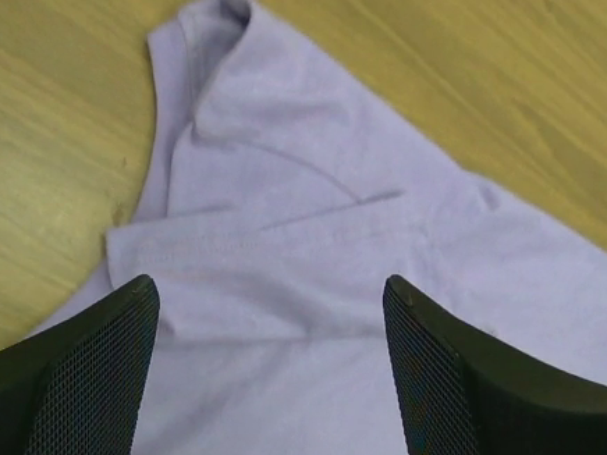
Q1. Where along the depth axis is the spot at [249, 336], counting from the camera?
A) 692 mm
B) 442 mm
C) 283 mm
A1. C) 283 mm

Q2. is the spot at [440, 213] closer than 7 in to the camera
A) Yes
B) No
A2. B) No

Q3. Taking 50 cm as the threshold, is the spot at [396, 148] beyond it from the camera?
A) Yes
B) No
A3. B) No

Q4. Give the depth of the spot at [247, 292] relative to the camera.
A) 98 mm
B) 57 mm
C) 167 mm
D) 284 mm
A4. D) 284 mm

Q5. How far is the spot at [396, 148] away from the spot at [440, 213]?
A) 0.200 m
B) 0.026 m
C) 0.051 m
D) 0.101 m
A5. C) 0.051 m

